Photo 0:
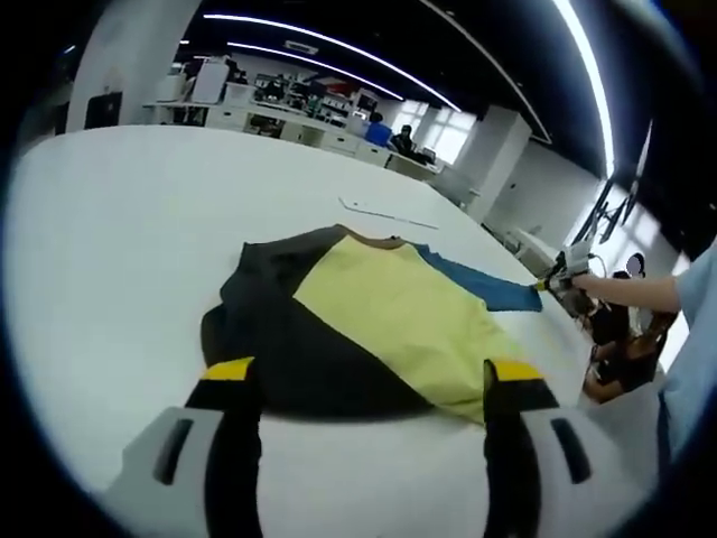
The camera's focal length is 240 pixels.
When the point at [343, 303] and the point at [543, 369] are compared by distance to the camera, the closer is the point at [343, 303].
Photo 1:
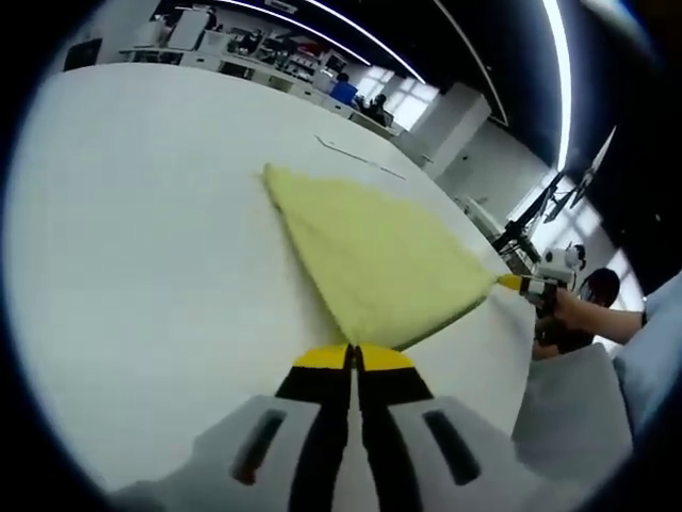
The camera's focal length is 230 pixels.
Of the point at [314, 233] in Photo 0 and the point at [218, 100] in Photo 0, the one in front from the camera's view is the point at [314, 233] in Photo 0.
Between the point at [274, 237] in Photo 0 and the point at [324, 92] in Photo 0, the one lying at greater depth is the point at [324, 92] in Photo 0.
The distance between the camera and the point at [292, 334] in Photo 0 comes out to seventeen centimetres.
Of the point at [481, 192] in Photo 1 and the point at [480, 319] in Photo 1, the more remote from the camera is the point at [481, 192] in Photo 1.
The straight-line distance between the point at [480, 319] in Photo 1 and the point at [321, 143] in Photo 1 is forty-three centimetres.
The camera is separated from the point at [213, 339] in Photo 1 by nine centimetres.
